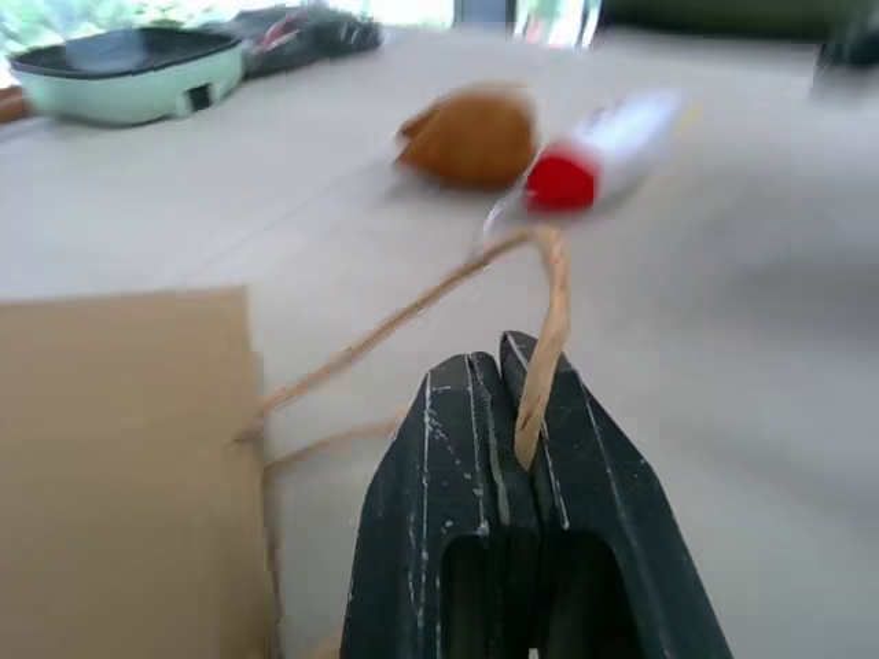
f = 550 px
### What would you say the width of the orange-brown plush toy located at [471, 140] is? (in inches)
About 3.3 in across.

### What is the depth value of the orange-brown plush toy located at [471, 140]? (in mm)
Estimated at 325 mm.

